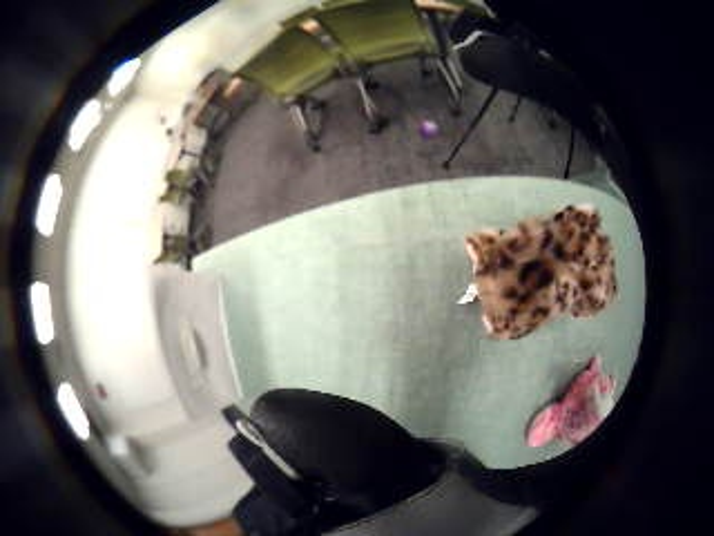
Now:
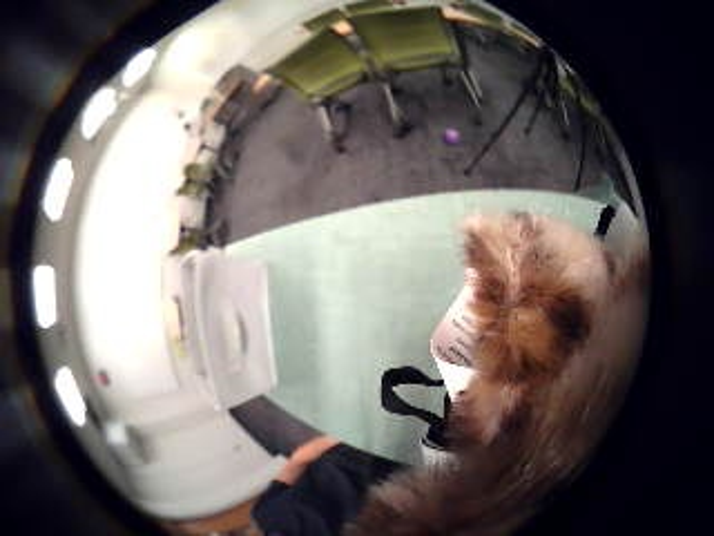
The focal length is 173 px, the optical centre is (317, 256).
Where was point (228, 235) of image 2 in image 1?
[211, 241]
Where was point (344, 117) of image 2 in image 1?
[320, 115]
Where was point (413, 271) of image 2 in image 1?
[350, 294]
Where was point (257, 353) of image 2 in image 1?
[220, 368]
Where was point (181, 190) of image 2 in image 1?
[164, 197]
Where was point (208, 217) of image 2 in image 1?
[192, 223]
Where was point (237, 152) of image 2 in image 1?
[218, 156]
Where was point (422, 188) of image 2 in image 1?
[400, 185]
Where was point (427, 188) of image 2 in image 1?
[404, 185]
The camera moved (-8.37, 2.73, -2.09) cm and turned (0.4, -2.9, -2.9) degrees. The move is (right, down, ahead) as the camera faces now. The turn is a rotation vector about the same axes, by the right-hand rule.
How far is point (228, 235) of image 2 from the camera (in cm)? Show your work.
Match in image 1: (211, 241)
Lens distortion: too large to triangulate
Estimated depth ≈ 219.2 cm
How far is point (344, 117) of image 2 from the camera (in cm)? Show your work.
Match in image 1: (320, 115)
Lens distortion: too large to triangulate
Estimated depth ≈ 121.4 cm
